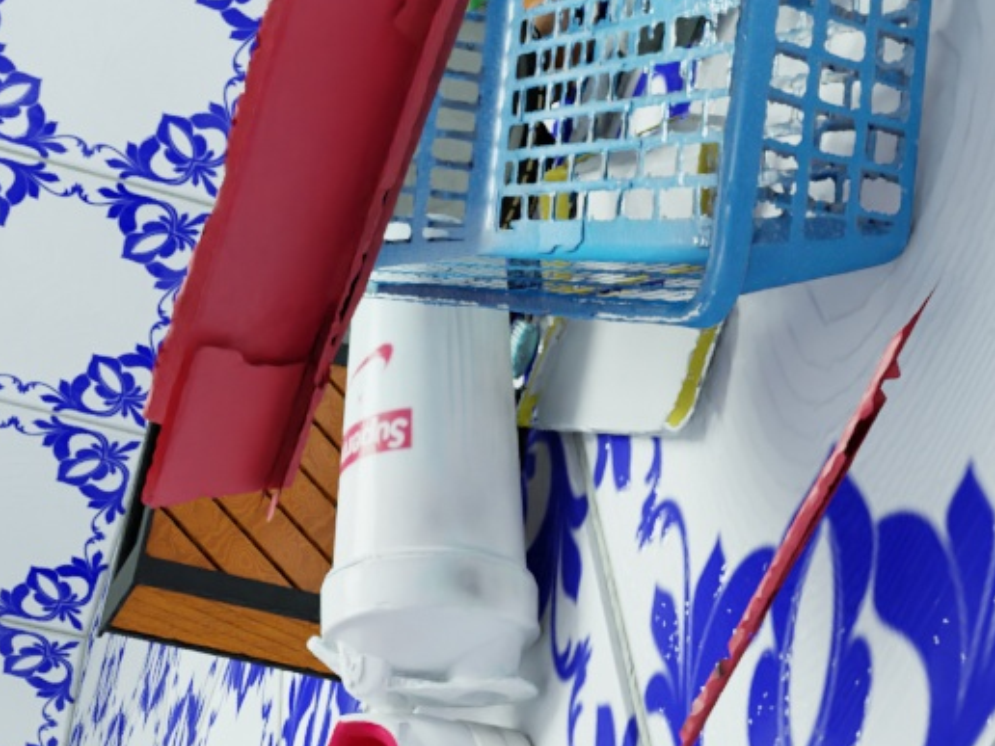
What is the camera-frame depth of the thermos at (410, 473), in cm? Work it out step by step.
Opposite edges: (470, 303), (419, 715)
Actual size parallel to the image plane ~ 18.8 cm
Size in pixels = sqrt((470 - 419)**2 + (715 - 303)**2) = 415 px
Focal length ~ 1770 px
Distance = focal length * actual size / size in pixels = 1770 * 18.8 / 415 = 80.2 cm
